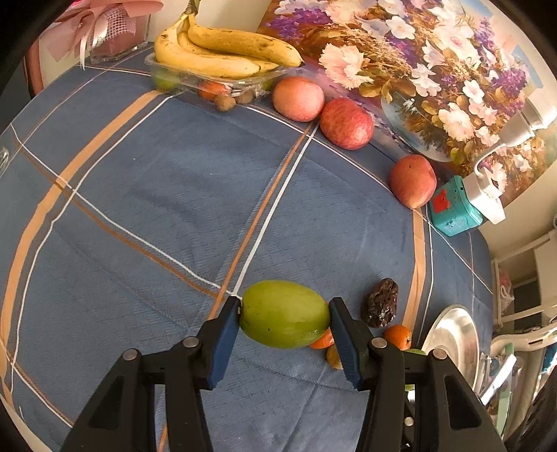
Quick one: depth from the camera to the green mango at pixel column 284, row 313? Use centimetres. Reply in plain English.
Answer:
Maybe 9.6 cm.
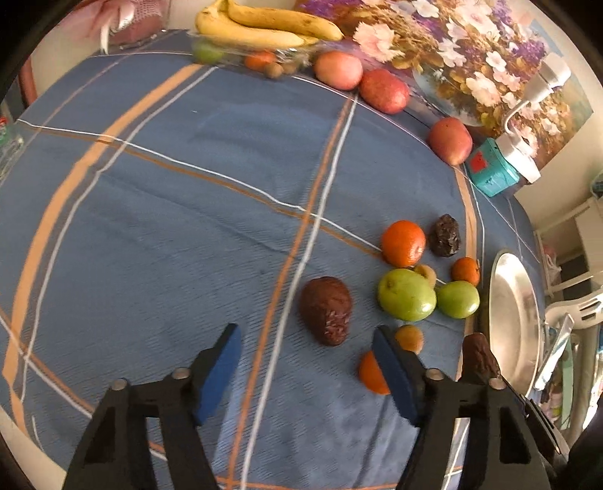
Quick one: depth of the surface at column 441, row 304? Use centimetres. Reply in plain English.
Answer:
Maybe 18.5 cm.
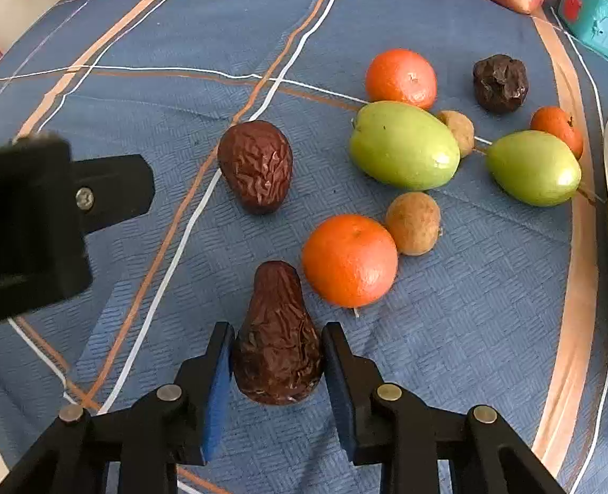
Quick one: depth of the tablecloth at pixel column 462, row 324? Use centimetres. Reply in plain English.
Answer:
Maybe 12.4 cm.
